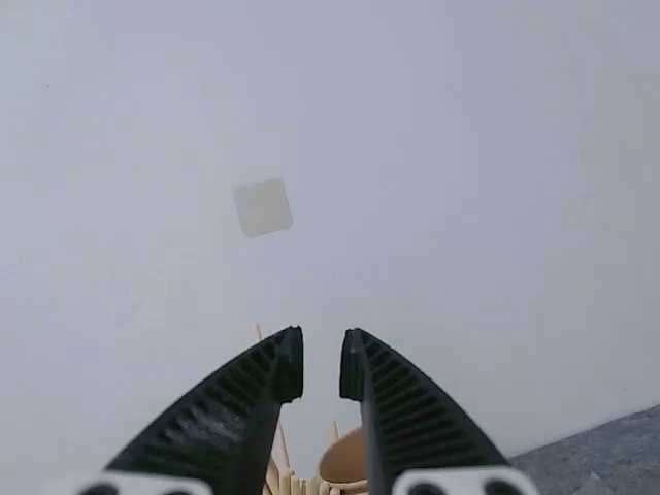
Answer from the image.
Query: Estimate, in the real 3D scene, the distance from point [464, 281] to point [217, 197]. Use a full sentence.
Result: A straight line from point [464, 281] to point [217, 197] would be 292 millimetres long.
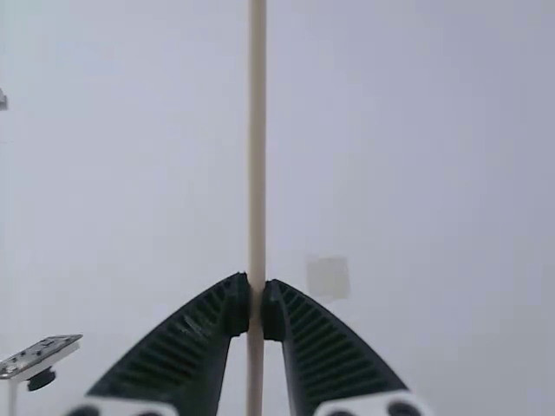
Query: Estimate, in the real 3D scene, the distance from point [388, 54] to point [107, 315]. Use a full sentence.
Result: A straight line from point [388, 54] to point [107, 315] would be 569 millimetres long.
